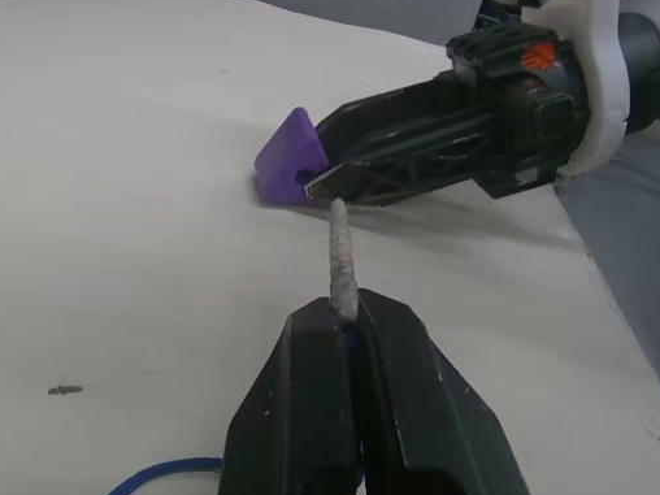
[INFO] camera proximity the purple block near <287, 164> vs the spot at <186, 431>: The spot at <186, 431>
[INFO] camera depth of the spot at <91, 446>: 10.6 centimeters
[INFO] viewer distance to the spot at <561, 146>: 18.9 centimeters
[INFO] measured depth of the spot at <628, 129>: 20.1 centimeters
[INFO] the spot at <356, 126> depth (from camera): 20.8 centimeters
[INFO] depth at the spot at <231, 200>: 20.0 centimeters
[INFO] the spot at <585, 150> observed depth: 19.4 centimeters
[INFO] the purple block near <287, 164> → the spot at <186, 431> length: 10.7 centimeters
